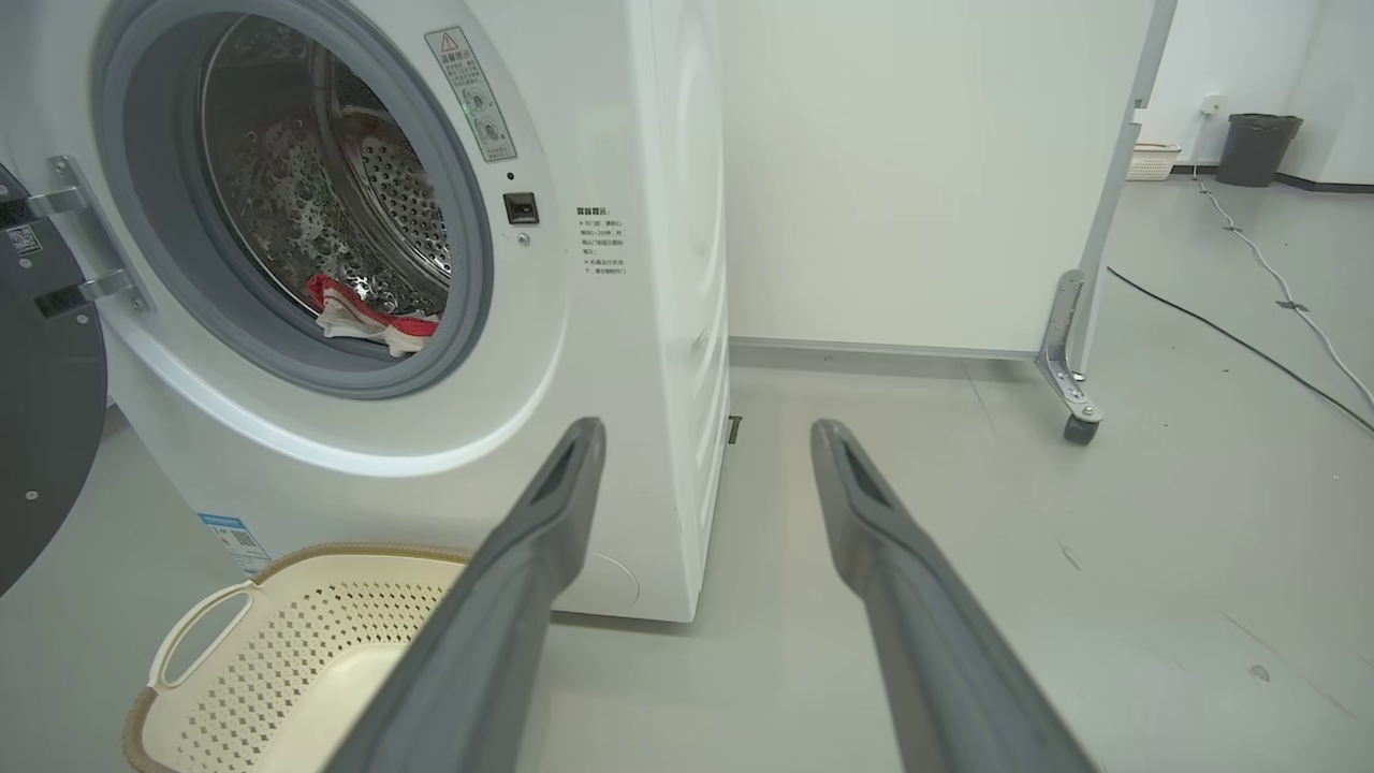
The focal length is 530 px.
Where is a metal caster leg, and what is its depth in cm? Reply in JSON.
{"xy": [1052, 361], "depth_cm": 92.7}
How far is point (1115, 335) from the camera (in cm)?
113.9
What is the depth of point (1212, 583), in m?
0.60
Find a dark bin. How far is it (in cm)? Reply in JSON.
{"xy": [1261, 132], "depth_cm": 219.8}
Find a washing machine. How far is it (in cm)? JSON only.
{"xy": [426, 114], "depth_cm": 33.4}
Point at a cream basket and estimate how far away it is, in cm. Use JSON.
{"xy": [260, 710], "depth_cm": 48.5}
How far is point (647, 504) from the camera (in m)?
0.48
